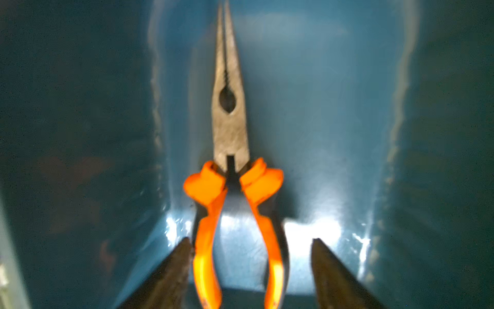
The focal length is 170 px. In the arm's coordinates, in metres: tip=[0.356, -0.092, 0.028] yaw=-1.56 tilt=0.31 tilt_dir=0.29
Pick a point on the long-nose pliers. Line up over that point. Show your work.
Long-nose pliers: at (229, 128)
Spot straight below the gripper: (251, 223)
Gap right in the image ≈ -0.012 m
Gap up in the image ≈ 0.060 m
Image right, in the arm's axes = (cos(yaw), sin(yaw)) = (cos(-1.56), sin(-1.56)) = (0.011, -1.000)
Image up, in the arm's axes = (-sin(yaw), cos(yaw)) = (1.000, 0.011)
Move = gap right × image right + gap up × image up = -0.012 × (0.011, -1.000) + 0.060 × (1.000, 0.011) = (0.060, 0.013) m
Target = tip + move = (0.356, -0.092) + (0.060, 0.013) = (0.416, -0.079) m
Distance to move = √(0.060² + 0.013²) = 0.061 m
Already lined up (within 0.02 m)? 0.061 ≥ 0.02, so no
